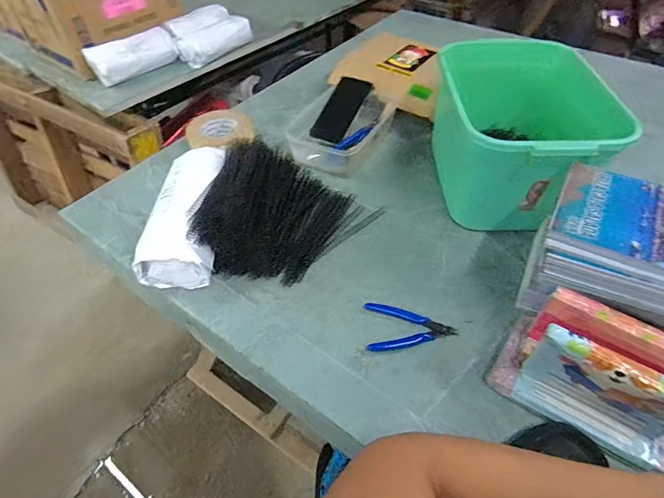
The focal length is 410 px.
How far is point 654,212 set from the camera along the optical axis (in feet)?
1.59

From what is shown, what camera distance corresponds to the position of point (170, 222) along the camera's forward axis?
1.923ft

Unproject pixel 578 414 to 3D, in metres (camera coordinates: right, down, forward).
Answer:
(0.288, 0.193, 0.475)

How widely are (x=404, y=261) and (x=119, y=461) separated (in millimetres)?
1198

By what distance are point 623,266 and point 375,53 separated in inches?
29.23

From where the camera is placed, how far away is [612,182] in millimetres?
520

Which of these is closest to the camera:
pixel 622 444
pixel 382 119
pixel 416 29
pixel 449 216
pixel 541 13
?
pixel 622 444

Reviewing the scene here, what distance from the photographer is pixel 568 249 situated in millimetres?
468

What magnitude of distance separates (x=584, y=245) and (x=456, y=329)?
19.3 centimetres

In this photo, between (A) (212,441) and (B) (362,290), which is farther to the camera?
(A) (212,441)

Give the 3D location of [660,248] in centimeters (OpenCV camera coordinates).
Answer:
(36.8, -0.1, 45.7)

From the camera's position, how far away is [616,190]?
0.51m

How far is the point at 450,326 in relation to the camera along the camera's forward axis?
57.1cm

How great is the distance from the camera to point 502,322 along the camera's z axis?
0.58 meters

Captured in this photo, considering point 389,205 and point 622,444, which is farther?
point 389,205

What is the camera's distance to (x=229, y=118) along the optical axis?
0.88 metres

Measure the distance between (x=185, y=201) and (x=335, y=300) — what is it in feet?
0.88

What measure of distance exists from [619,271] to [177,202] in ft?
1.91

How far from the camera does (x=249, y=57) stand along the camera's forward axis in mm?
1807

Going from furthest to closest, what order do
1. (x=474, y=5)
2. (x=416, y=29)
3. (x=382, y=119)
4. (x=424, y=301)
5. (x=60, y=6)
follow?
1. (x=474, y=5)
2. (x=416, y=29)
3. (x=60, y=6)
4. (x=382, y=119)
5. (x=424, y=301)

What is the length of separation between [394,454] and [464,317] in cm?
31.1

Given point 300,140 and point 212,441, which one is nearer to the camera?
point 300,140

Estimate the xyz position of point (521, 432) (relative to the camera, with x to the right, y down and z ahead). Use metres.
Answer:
(0.222, 0.214, 0.476)
